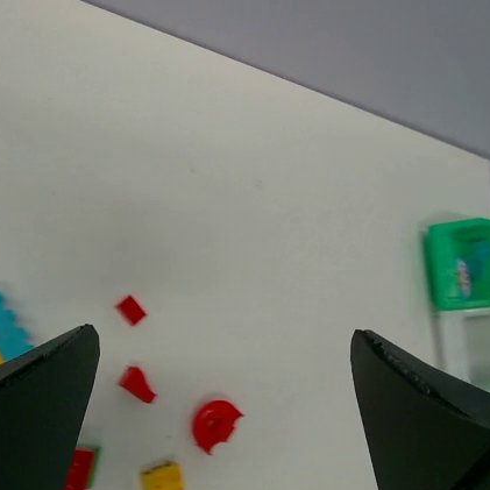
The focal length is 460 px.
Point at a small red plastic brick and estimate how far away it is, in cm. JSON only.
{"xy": [128, 307], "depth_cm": 40.3}
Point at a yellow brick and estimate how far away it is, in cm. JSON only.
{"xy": [162, 482], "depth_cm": 38.6}
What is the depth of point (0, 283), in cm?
35.8
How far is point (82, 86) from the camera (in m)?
0.42
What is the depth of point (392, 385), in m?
0.11
